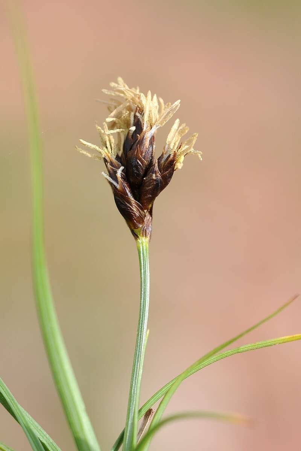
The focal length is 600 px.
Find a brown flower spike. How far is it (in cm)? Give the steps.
Position in the image: (138, 152)
Edges: (137, 88), (141, 236)
Span in pixels = √((141 - 137)² + (236 - 88)²) = 148 px
Physical span ≈ 1.4 cm
Distance from the camera = focal length · physical span / span in pixels = 600 · 1.4 / 148 = 5.7 cm
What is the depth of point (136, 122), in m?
0.06
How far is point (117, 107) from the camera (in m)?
0.06
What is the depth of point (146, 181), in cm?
5.3
